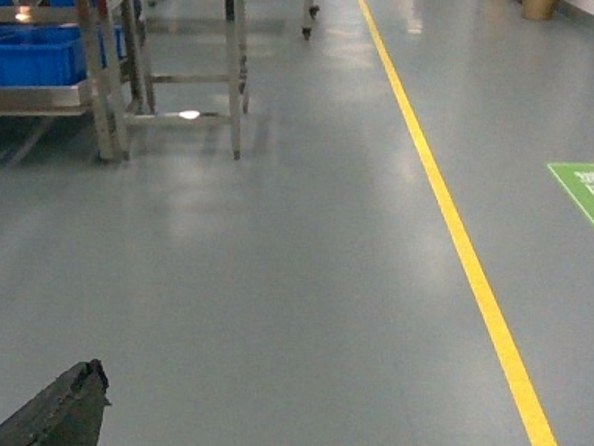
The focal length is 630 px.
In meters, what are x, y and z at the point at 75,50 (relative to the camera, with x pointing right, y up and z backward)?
(-0.847, 0.660, -2.406)

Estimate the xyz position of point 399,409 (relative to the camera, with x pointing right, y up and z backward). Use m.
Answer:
(0.236, -0.428, -1.424)

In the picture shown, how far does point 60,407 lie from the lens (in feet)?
0.28

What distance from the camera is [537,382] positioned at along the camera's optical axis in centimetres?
149.9

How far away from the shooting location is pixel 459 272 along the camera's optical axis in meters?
1.91

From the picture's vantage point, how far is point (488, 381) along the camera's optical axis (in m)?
1.50

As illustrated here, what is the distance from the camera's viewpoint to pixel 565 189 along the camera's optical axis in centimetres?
241.6

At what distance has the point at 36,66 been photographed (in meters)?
2.30

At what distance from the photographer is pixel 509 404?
143.6cm

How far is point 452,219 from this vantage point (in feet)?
7.24

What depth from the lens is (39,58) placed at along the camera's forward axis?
7.509 feet
